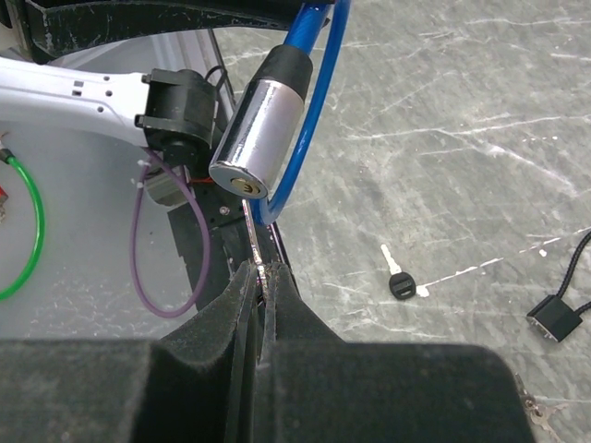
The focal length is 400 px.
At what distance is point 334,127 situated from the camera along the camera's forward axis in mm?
505

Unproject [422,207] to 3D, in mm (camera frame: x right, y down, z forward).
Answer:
(143, -16, 456)

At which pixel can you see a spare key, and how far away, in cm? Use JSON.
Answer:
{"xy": [395, 277], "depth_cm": 44.1}

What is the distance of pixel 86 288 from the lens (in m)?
0.536

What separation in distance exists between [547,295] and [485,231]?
85 mm

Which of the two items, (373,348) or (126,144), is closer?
(373,348)

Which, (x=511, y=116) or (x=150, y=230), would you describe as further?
(x=150, y=230)

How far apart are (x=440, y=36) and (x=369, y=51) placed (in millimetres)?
87

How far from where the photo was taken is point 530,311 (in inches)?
15.99

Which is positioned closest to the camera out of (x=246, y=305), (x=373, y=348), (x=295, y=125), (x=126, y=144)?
(x=373, y=348)

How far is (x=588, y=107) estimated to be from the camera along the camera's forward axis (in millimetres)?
439

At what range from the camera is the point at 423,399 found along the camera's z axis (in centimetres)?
3.1

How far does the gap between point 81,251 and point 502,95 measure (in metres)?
0.576

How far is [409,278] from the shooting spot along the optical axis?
43.8cm

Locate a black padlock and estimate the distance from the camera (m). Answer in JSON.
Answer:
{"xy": [552, 317], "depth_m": 0.384}

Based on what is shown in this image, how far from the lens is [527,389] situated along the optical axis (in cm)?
38.9

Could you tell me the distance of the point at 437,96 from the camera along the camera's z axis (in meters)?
0.483

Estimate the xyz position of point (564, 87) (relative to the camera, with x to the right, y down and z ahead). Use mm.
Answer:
(298, -149, 450)

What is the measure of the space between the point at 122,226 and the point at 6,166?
0.258m
